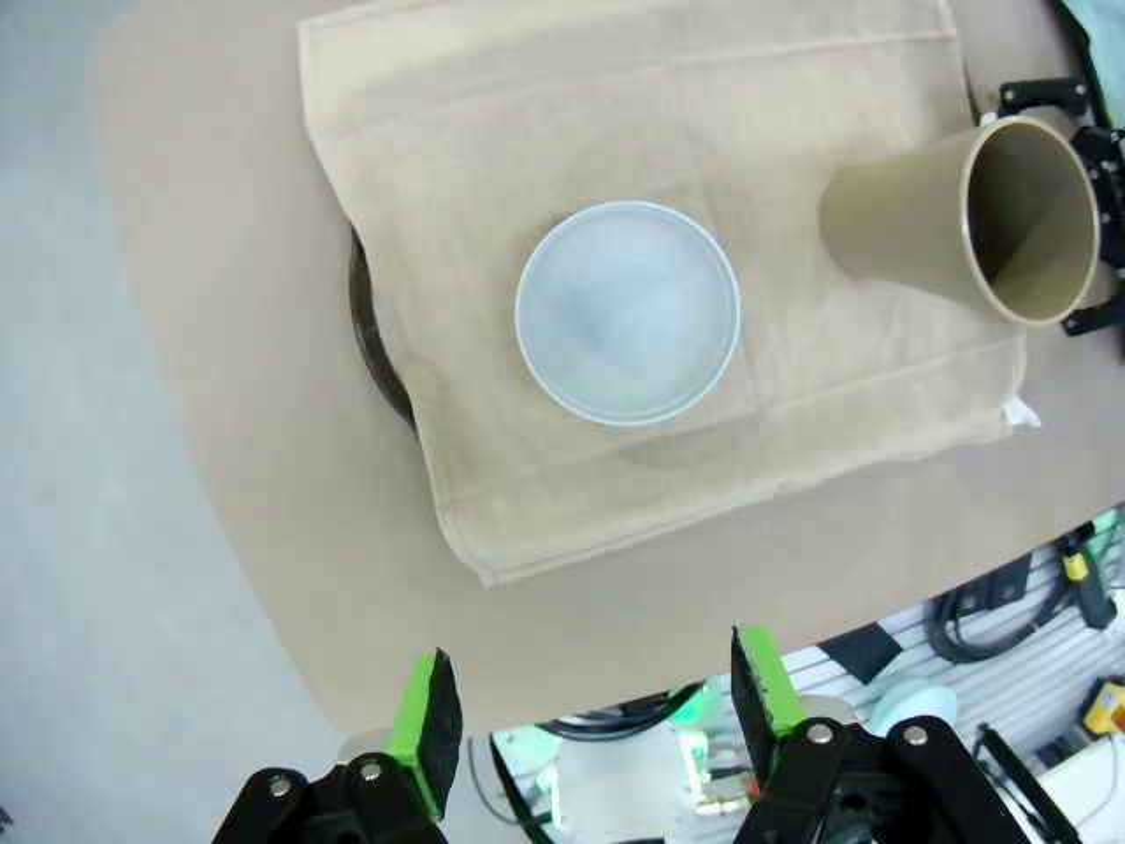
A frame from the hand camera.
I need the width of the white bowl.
about 0.122 meters
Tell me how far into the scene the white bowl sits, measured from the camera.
about 0.342 meters
